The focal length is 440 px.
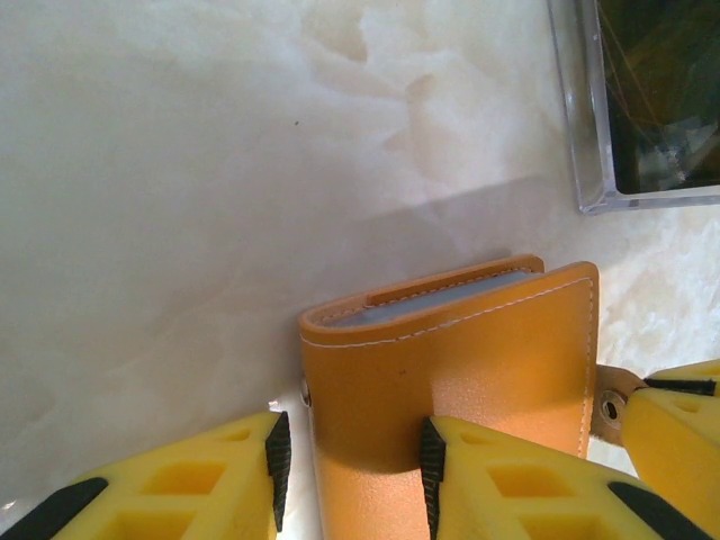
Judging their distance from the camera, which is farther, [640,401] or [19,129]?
[640,401]

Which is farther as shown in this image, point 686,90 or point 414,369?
point 686,90

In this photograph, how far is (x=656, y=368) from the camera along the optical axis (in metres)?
0.21

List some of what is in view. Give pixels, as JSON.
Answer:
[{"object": "credit cards", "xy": [444, 299]}]

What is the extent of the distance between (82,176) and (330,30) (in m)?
0.05

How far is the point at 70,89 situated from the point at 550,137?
116mm

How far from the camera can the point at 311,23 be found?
0.08 meters

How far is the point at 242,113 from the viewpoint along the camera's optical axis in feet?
0.26

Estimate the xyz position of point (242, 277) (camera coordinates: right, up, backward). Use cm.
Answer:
(-2.1, -0.1, -8.5)

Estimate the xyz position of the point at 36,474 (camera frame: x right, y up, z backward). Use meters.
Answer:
(-0.053, -0.034, -0.074)

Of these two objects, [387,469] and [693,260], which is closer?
[387,469]

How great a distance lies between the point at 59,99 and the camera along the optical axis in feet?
0.21

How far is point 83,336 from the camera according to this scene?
0.07 meters

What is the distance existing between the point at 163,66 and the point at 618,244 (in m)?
0.16

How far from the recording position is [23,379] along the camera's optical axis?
70 mm

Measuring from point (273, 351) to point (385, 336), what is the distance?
2.5cm

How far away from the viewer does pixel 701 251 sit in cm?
20.3

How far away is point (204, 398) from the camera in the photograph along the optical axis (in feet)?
0.28
